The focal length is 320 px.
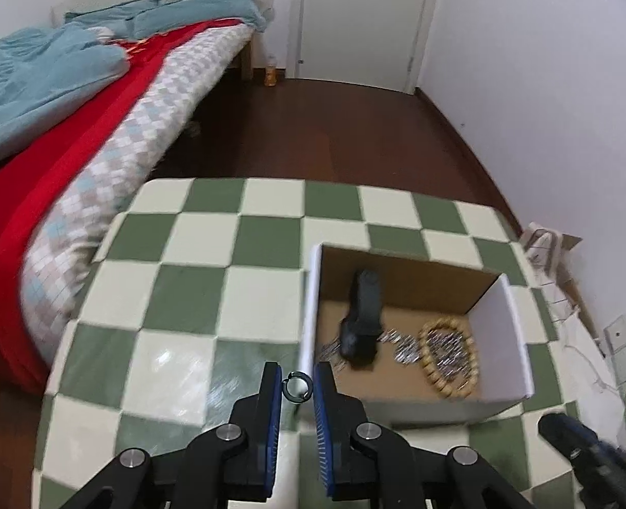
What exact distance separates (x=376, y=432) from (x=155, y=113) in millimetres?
684

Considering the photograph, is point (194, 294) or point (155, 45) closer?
point (194, 294)

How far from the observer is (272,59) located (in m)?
1.862

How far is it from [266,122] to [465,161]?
3.409 feet

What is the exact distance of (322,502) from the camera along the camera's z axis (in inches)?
7.07

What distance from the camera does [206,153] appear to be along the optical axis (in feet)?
4.083

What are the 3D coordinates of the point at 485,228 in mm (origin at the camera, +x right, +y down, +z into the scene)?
(253, -44, 412)

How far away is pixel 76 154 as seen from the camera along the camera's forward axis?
37.5 cm

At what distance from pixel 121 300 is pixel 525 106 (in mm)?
1426

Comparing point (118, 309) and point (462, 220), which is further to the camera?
point (462, 220)

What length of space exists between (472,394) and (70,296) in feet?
1.439

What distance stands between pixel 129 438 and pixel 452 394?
0.280 meters

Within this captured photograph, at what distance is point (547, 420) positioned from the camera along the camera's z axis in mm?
138

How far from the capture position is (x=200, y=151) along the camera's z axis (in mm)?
1250

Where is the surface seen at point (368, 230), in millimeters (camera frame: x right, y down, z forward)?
(66, -29, 372)

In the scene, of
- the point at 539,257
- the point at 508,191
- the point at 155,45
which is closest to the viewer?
the point at 539,257

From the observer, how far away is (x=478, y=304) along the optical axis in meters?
0.286

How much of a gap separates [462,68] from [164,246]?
1812mm

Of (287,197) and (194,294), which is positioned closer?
(194,294)

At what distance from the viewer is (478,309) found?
283mm

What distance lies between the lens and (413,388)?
0.815 ft

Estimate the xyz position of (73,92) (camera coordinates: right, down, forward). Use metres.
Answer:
(-0.483, -0.357, 0.447)

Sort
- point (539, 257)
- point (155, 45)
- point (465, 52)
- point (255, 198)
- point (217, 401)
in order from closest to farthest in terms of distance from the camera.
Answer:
point (217, 401) < point (255, 198) < point (539, 257) < point (155, 45) < point (465, 52)
